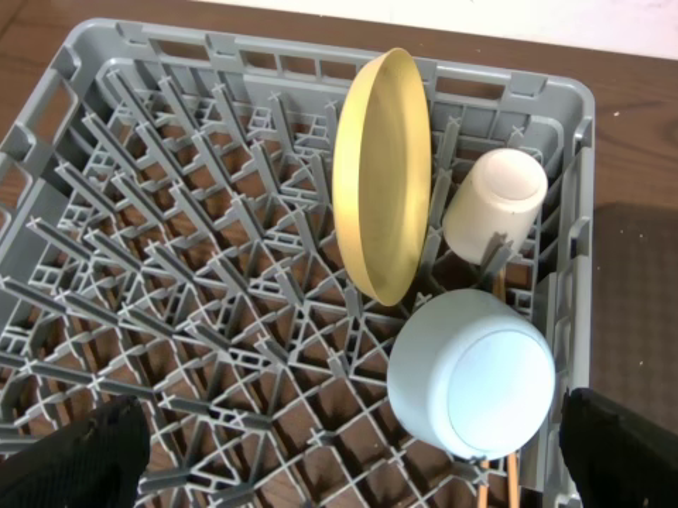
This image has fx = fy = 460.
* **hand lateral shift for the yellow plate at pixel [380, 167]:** 1.0 inches right
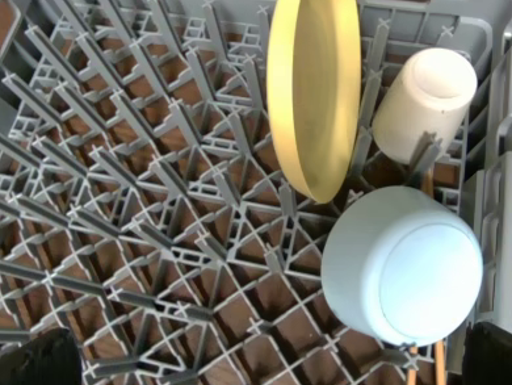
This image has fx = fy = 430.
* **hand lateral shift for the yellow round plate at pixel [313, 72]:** 1.5 inches right
